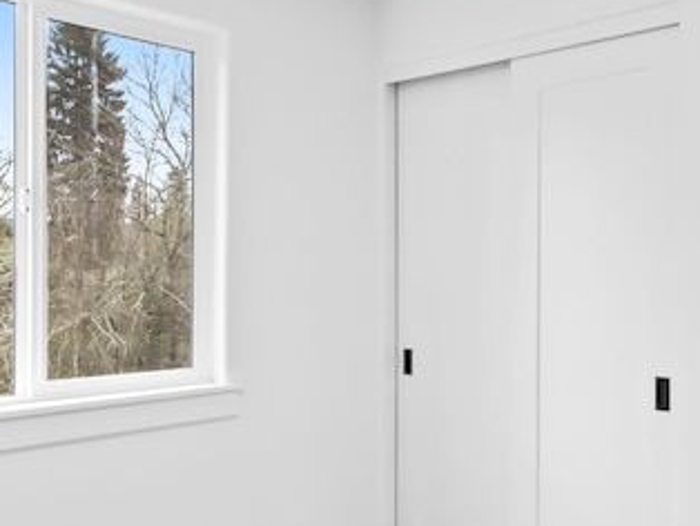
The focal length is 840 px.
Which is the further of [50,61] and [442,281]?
[442,281]

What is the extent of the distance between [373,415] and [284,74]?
1395 millimetres

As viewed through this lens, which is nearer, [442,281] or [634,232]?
[634,232]

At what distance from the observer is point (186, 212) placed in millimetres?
2962

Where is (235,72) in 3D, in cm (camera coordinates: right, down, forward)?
(-40, -67, 296)

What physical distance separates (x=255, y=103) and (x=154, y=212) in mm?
532

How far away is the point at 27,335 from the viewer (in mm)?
2552

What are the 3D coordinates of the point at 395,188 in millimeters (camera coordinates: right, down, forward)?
(189, -306, 3442)

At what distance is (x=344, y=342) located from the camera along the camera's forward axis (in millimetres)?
3326

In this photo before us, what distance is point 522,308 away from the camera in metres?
2.94

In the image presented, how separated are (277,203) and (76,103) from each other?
0.78 meters

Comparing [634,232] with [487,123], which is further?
[487,123]

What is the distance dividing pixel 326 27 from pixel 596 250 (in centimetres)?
135

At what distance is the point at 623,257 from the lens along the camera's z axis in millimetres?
2670

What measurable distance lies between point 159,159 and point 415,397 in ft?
4.52

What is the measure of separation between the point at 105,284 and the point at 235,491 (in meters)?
0.85

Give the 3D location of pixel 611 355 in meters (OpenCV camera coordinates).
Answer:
(0.85, 0.30, 2.69)

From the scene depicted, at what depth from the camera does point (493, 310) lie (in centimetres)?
312

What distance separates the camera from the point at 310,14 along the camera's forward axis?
3.19 metres

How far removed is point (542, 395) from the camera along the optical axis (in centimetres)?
289

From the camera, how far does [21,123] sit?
254 cm
